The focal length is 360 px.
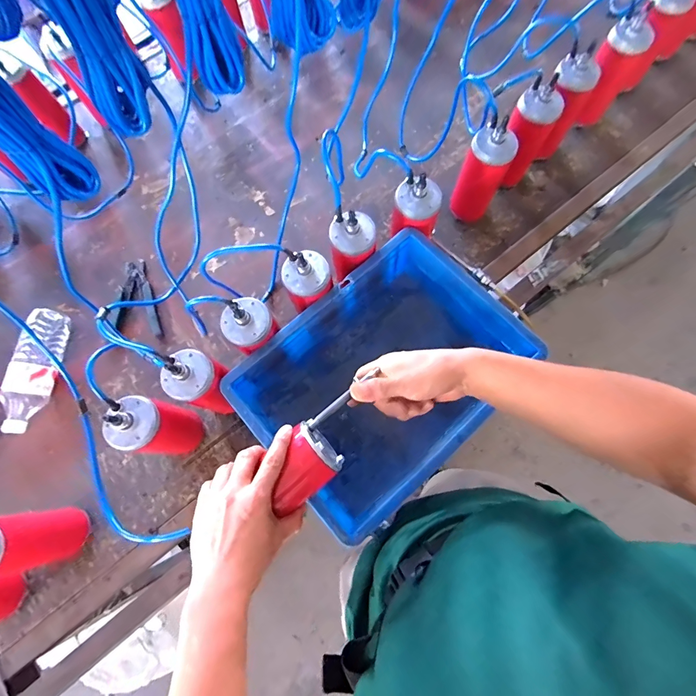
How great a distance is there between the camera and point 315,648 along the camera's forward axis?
1.211 meters

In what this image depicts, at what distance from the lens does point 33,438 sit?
2.126 feet

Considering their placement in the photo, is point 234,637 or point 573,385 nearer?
point 234,637

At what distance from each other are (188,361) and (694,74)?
1303 mm

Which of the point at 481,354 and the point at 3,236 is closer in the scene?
the point at 481,354

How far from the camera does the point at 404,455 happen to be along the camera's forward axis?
0.568 m

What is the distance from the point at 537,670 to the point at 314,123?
975 millimetres

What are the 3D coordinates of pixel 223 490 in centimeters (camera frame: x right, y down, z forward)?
(-13.5, 15.5, 39.5)

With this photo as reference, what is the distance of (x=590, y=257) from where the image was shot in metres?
1.580

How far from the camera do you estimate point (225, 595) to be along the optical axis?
13.33 inches

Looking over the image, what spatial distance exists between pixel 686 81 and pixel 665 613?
1.183 m

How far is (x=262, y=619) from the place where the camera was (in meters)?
1.198

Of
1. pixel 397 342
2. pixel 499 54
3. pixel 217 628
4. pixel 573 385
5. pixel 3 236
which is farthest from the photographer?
pixel 499 54

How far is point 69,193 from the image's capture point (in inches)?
16.78

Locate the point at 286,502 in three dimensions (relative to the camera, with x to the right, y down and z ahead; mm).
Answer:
(-72, 183, 431)

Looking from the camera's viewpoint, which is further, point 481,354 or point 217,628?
point 481,354

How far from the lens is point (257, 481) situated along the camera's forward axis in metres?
0.395

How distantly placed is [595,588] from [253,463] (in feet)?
1.081

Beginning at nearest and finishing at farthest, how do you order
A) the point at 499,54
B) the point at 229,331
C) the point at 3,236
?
the point at 229,331 < the point at 3,236 < the point at 499,54

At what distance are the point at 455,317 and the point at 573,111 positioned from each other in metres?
0.547

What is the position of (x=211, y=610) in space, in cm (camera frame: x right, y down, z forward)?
(-12.3, 23.6, 32.7)

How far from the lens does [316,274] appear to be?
21.72 inches

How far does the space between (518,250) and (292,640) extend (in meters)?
1.360
